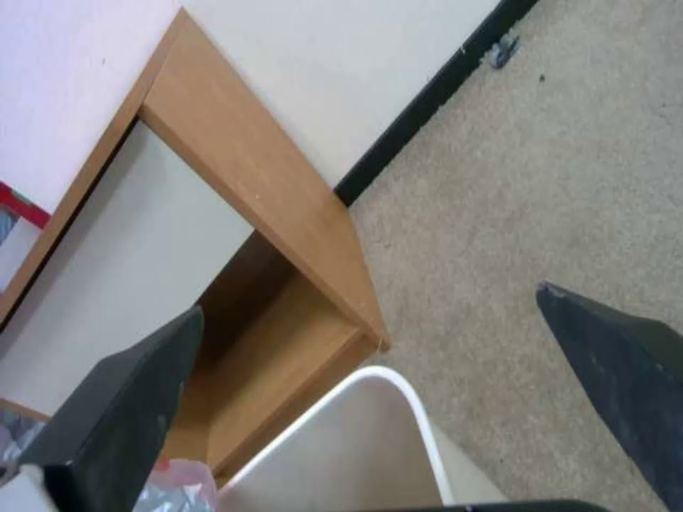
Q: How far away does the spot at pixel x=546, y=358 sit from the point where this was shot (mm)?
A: The spot at pixel x=546, y=358 appears at a camera distance of 430 mm.
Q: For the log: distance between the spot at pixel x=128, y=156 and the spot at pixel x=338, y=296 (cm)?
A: A string stretched from the spot at pixel x=128, y=156 to the spot at pixel x=338, y=296 would measure 29.8 cm.
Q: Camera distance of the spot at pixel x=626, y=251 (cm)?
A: In camera coordinates, the spot at pixel x=626, y=251 has a depth of 42.7 cm.
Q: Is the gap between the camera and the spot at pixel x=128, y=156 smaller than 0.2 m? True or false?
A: false
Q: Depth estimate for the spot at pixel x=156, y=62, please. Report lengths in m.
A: Along the camera's viewing axis, the spot at pixel x=156, y=62 is 0.404 m out.
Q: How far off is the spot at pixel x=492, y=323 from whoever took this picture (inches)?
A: In this image, the depth of the spot at pixel x=492, y=323 is roughly 19.3 in.
